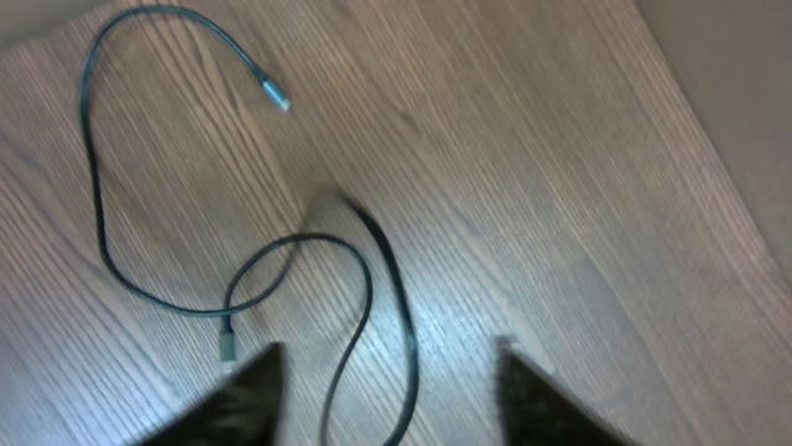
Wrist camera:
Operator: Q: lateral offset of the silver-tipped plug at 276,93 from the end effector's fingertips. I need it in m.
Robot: 0.102 m left
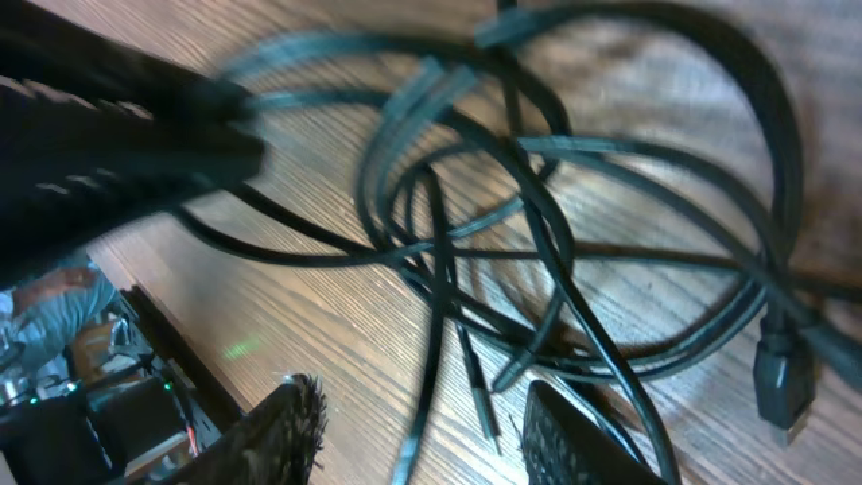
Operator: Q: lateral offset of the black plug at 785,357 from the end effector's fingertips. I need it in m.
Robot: 0.103 m right
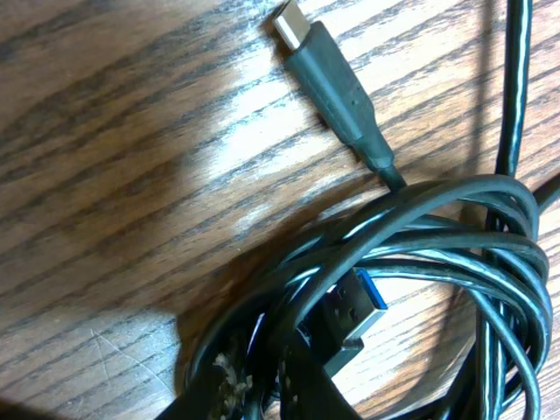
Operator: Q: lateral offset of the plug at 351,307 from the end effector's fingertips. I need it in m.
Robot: 0.021 m right
